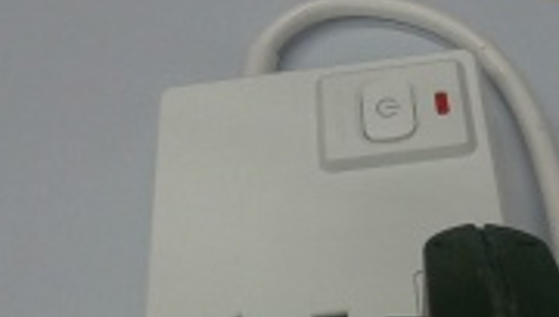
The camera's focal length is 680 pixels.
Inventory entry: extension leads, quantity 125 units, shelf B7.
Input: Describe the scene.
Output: A white power strip with a thick white cable lies on a plain grey-blue surface. Its raised panel has a button with a power symbol and a small red indicator beside it. A dark rounded object covers part of the lower right.
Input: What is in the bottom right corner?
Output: It is a dark, rounded object with a groove in its top, possibly a plug or a gripper finger.
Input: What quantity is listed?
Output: 125 units
Input: Distance of the power strip located at [277, 243] from the lens? A rough figure will do. Reply in plain English.
Output: That's 16 centimetres.
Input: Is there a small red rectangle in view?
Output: Yes, there is.
Input: how far away is the spot at pixel [1, 194] from the camera in this shot
A rough figure will do. Reply in plain English.
Output: Estimated at 22 centimetres.
